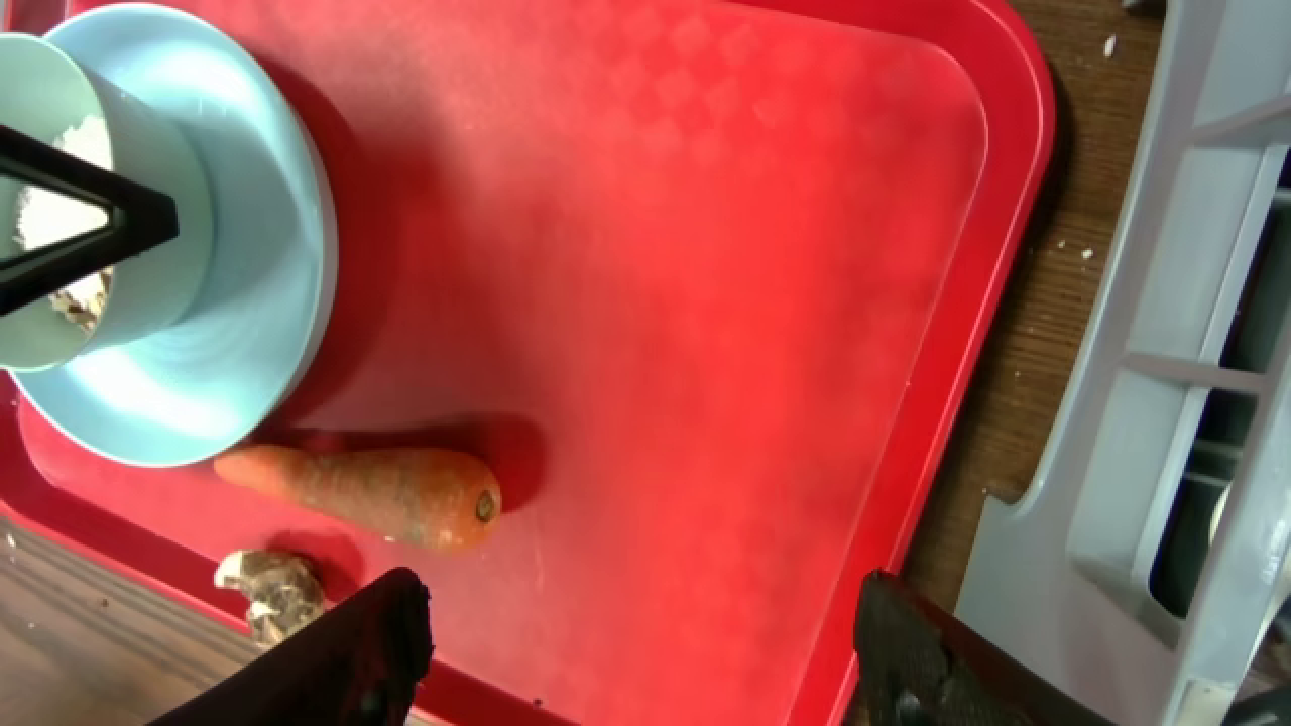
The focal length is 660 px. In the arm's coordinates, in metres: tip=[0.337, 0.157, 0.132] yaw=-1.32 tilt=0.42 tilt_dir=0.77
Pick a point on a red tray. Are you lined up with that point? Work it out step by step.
Red tray: pixel (767, 303)
Spot straight below the gripper: (726, 433)
Offset right in the image ≈ 0.014 m
Offset up in the image ≈ 0.046 m
Image right, in the arm's axes = (cos(yaw), sin(yaw)) = (cos(-1.32), sin(-1.32)) = (0.248, -0.969)
Image up, in the arm's axes = (-sin(yaw), cos(yaw)) = (0.969, 0.248)
Move = offset right × image right + offset up × image up = 0.014 × (0.248, -0.969) + 0.046 × (0.969, 0.248) = (0.048, -0.002) m
New position = tip + move = (0.337, 0.157) + (0.048, -0.002) = (0.385, 0.155) m
Length of the move = √(0.048² + (-0.002)²) = 0.048 m
Lined up (within 0.02 m)? 0.048 ≥ 0.02, so no
